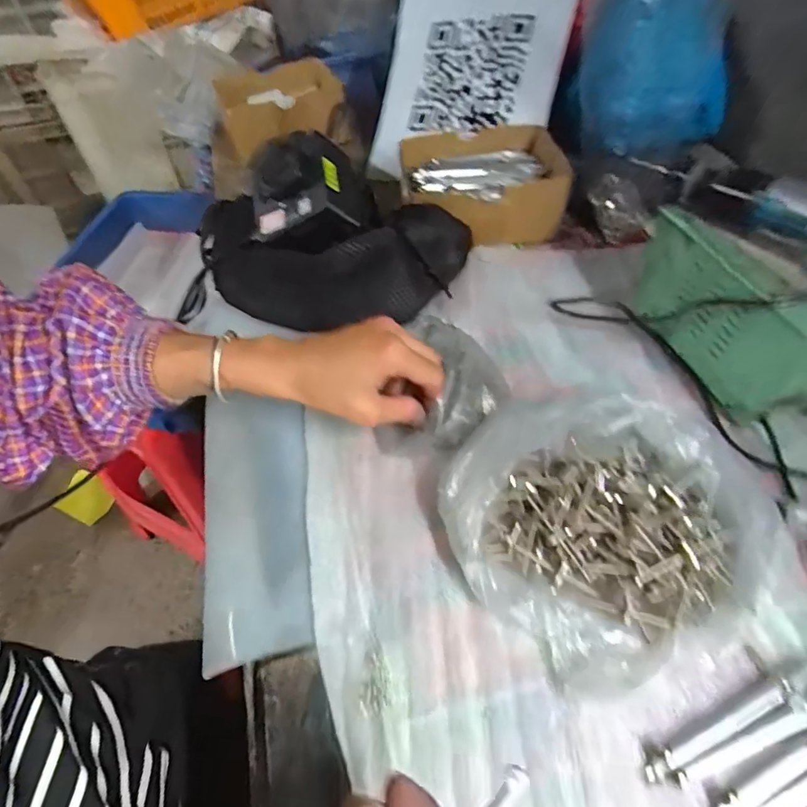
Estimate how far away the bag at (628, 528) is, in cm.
32.5
